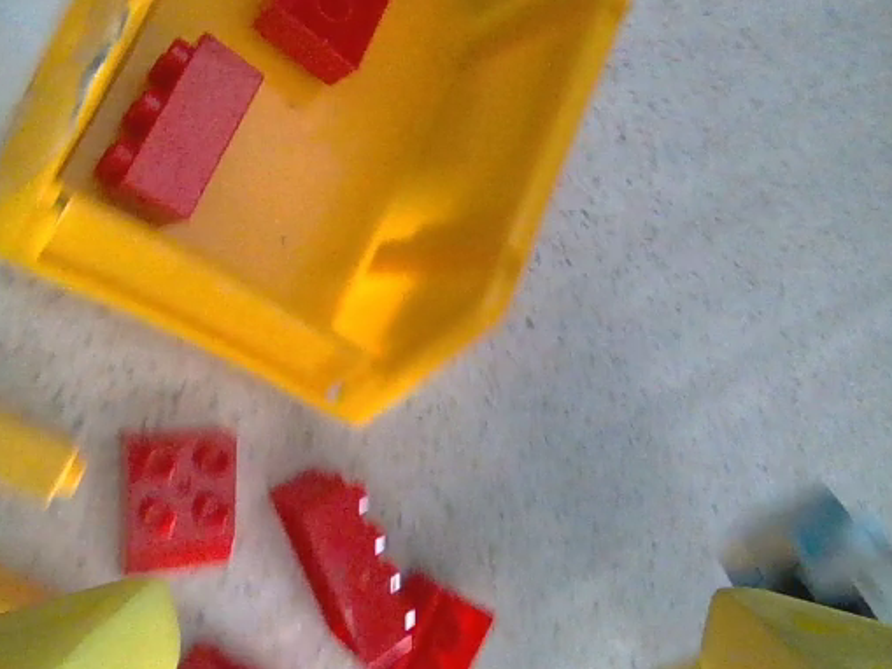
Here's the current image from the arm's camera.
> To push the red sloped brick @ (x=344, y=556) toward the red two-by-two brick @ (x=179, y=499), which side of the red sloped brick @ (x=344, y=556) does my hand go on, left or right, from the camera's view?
Right.
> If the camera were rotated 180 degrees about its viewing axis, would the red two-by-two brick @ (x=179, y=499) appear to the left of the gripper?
No.
